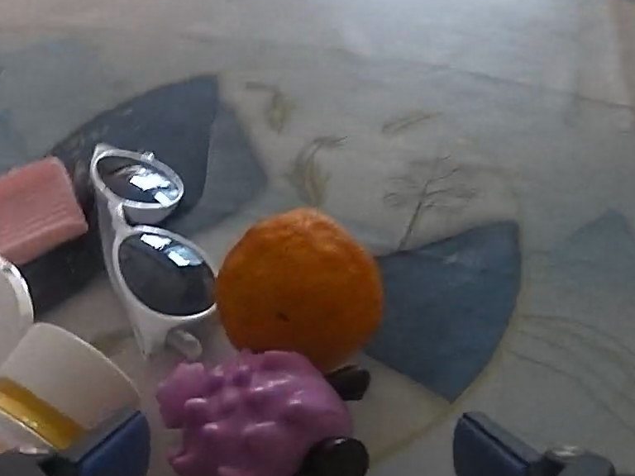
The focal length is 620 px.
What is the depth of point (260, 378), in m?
0.166
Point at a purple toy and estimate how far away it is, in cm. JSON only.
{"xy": [255, 444], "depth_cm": 15.5}
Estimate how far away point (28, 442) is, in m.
0.159
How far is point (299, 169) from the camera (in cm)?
28.6
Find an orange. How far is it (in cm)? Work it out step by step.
Location: (299, 284)
Endpoints: (222, 262), (382, 309)
Size in pixels = √((382 - 222)² + (309 - 262)²) = 167 px
True size ≈ 5.4 cm
Distance from the camera = focal length · true size / size in pixels = 620 · 5.4 / 167 = 20.0 cm
